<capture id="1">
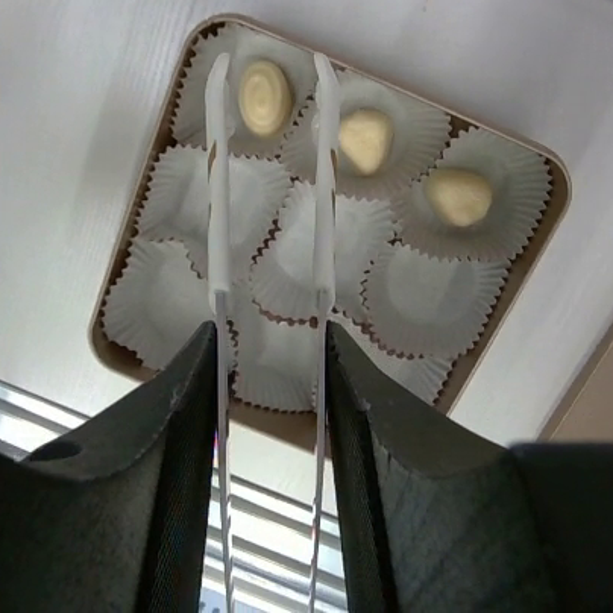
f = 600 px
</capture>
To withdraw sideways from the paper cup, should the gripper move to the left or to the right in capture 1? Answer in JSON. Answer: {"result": "left"}
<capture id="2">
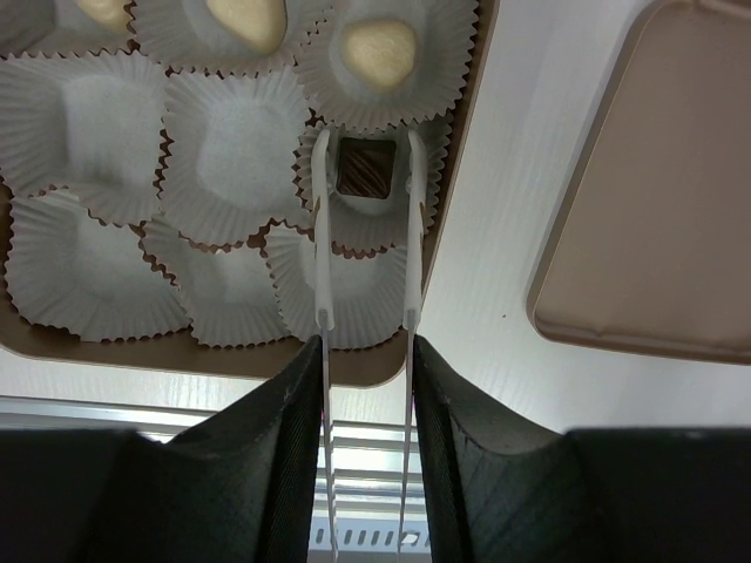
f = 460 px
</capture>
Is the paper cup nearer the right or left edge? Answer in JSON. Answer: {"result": "left"}
